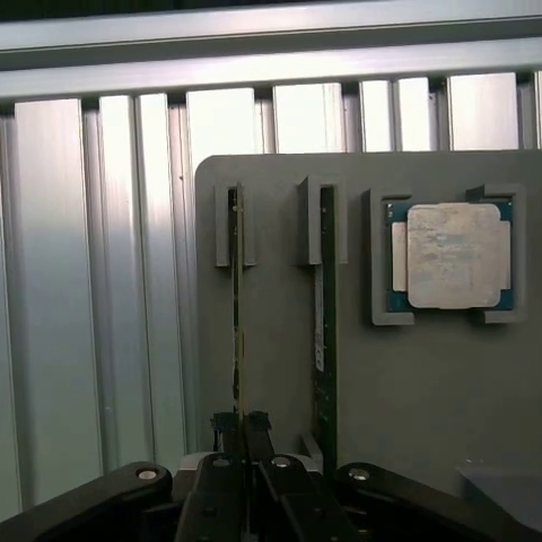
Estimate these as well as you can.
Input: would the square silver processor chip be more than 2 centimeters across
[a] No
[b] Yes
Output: [b] Yes
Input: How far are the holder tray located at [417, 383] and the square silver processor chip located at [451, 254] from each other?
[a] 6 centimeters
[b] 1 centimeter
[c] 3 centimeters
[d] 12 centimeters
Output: [a] 6 centimeters
